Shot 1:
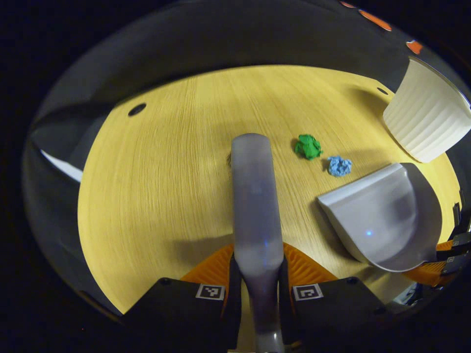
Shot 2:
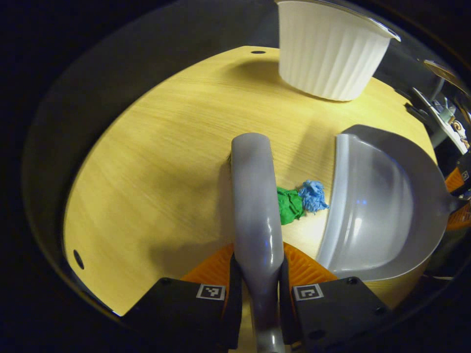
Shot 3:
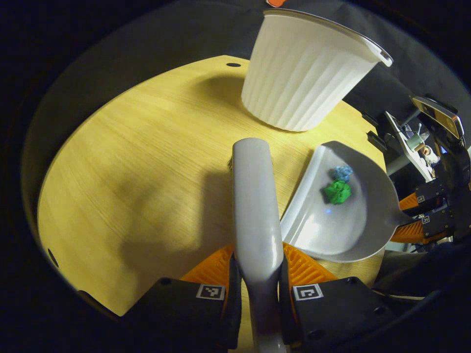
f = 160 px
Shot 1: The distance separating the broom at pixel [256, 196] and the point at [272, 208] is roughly 0.015 m.
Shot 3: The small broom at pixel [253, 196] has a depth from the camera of 0.112 m.
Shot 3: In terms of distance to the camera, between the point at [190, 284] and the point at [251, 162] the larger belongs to the point at [251, 162].
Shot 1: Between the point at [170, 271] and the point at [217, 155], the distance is 0.179 m.
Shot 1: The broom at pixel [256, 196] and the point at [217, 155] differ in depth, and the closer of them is the broom at pixel [256, 196].
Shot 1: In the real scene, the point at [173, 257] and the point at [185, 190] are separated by 0.094 m, point to point.
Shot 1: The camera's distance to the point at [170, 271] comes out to 0.143 m.
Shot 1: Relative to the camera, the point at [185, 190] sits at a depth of 0.185 m.
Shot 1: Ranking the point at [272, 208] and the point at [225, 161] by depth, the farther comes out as the point at [225, 161].
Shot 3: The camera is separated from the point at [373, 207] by 0.192 m.
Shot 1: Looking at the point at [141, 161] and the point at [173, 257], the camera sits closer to the point at [173, 257].
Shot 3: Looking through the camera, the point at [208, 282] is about 0.075 m away.
